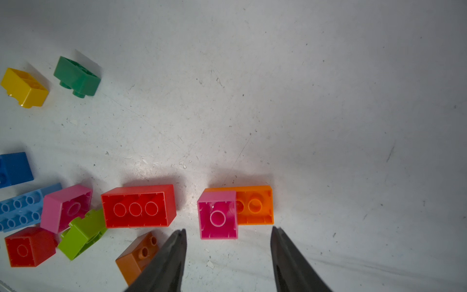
Question: Looking at this frame, how far are the fingertips from the pink brick at (216, 203)?
Answer: 4.6 centimetres

